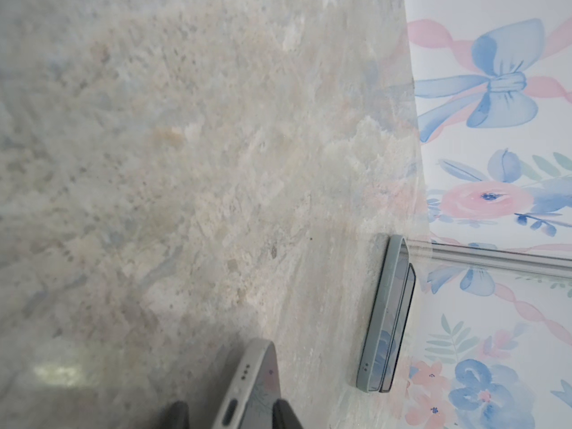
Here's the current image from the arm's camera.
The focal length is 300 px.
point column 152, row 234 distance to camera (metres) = 0.075
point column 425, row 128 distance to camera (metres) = 0.459
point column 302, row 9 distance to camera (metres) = 0.135
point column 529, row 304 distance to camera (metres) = 0.732
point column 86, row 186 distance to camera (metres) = 0.059
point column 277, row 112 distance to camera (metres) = 0.125
